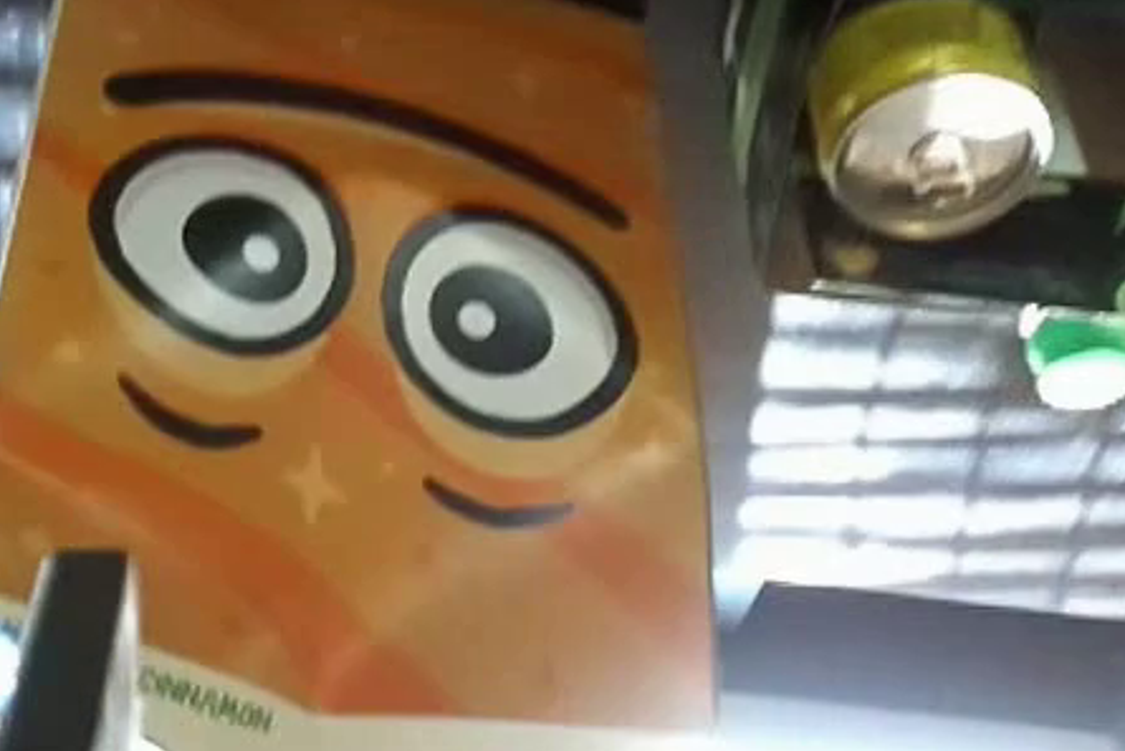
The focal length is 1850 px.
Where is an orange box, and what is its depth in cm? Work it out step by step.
Position in the image: (332, 365)
Edges: (0, 291), (698, 450)
Size in pixels = √((698 - 0)² + (450 - 291)²) = 716 px
Real size ≈ 18.5 cm
Distance = focal length · real size / size in pixels = 1850 · 18.5 / 716 = 47.8 cm
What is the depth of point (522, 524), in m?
0.460
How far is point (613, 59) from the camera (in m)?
0.601
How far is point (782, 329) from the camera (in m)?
0.730
